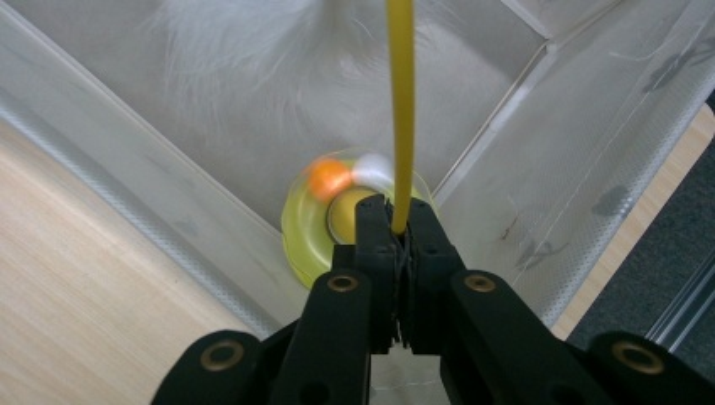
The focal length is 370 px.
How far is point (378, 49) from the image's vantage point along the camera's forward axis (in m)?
0.302

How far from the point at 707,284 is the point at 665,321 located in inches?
5.92

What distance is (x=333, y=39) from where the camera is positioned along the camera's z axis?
30.0cm

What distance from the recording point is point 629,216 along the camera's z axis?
31.1cm

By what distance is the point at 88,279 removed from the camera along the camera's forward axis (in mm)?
288

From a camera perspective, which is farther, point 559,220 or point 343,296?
point 559,220

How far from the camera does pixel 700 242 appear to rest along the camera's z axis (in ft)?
3.194

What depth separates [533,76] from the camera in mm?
304

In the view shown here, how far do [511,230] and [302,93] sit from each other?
0.203 meters

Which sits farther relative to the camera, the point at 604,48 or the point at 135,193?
the point at 604,48

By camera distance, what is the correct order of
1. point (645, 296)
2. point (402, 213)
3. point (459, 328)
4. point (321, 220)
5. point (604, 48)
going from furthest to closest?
point (645, 296)
point (604, 48)
point (321, 220)
point (402, 213)
point (459, 328)

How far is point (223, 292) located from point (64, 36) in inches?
12.08

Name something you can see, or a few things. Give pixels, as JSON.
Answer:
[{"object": "yellow wand", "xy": [400, 110]}]

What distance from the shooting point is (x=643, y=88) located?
140 millimetres

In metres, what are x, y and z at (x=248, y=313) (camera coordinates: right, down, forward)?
(-0.033, 0.034, 0.113)

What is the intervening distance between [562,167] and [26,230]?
0.375 m

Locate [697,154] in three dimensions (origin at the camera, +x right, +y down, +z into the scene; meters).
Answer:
(0.294, -0.041, 0.315)

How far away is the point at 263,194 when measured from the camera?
0.293 m
